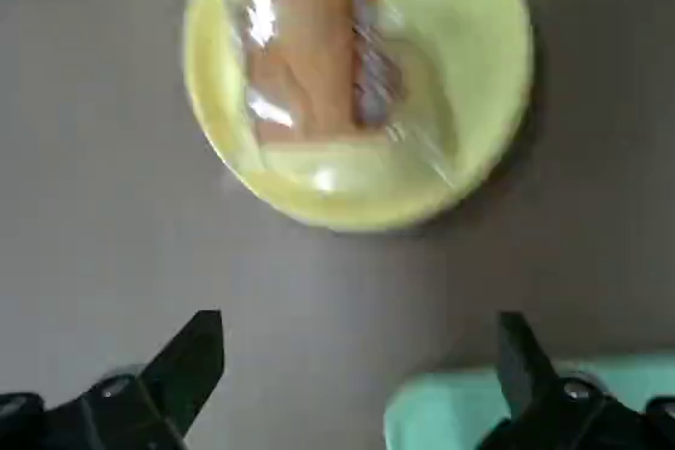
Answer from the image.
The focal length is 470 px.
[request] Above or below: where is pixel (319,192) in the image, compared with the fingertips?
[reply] Pixel (319,192) appears above the fingertips in the image.
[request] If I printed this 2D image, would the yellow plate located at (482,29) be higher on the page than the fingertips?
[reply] Yes.
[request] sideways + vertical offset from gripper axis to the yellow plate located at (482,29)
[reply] To center the yellow plate located at (482,29) on the tool axis, the gripper moves 0.06 m to the right and 0.11 m up.
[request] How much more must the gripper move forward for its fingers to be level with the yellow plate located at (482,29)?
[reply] Approx. 0.11 m.
